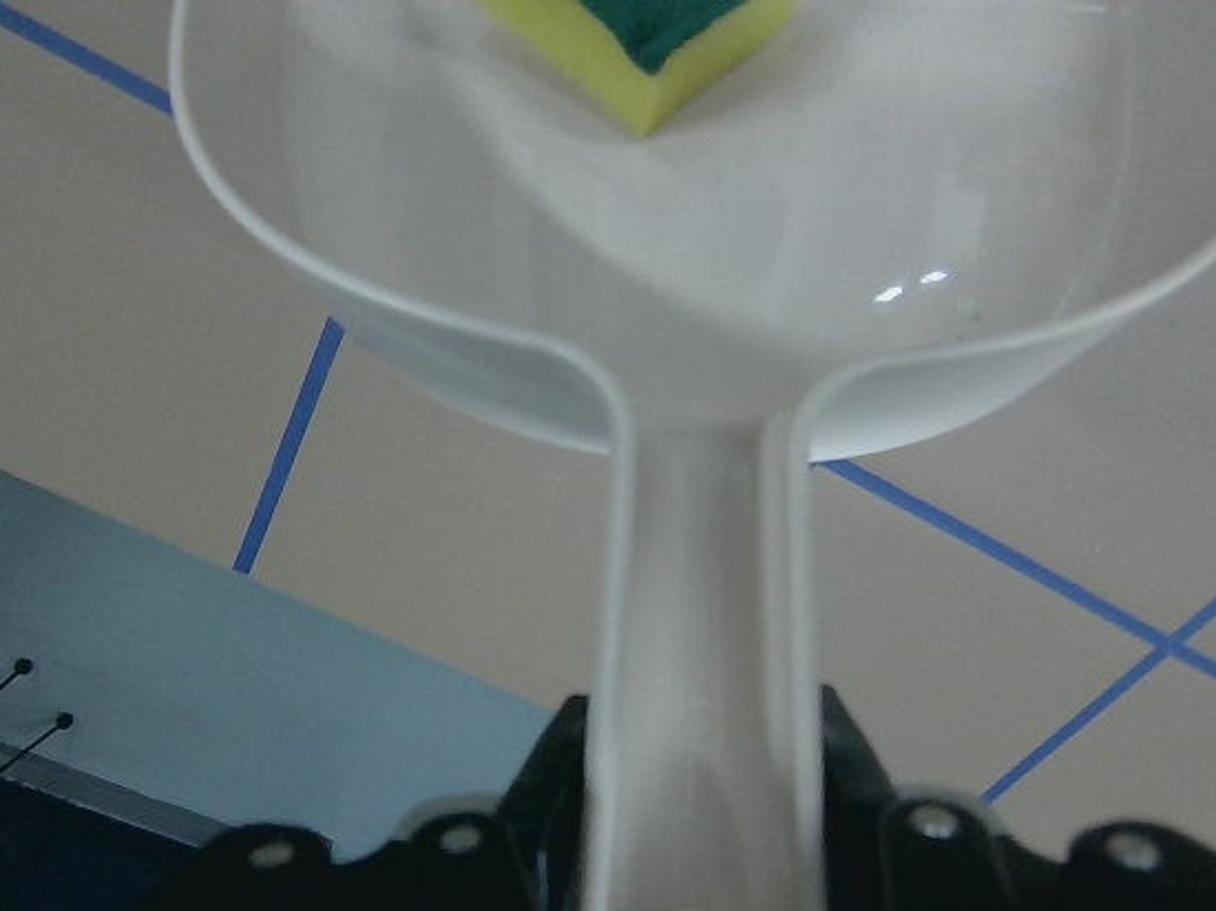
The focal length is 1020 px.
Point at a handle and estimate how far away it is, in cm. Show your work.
Location: (704, 817)
Endpoints: (589, 749), (818, 738)
Span in pixels = √((818 - 589)² + (749 - 738)²) = 229 px
Actual span ≈ 2.9 cm
Distance from the camera = focal length × actual span / span in pixels = 1020 × 2.9 / 229 = 12.9 cm
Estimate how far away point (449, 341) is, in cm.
15.8
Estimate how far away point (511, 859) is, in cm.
10.0
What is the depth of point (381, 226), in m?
0.220
